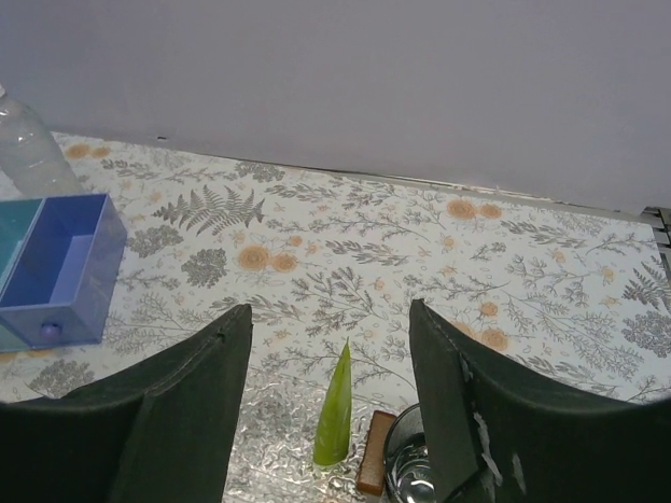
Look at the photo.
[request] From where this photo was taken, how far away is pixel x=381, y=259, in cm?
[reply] I'd say 53.3 cm.
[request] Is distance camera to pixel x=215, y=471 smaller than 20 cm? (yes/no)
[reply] yes
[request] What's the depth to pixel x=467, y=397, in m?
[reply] 0.083 m or so.
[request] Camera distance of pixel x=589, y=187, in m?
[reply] The camera is 0.600 m from pixel x=589, y=187.
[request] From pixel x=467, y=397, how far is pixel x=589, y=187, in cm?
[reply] The distance is about 62.8 cm.
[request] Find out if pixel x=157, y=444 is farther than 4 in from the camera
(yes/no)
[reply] no
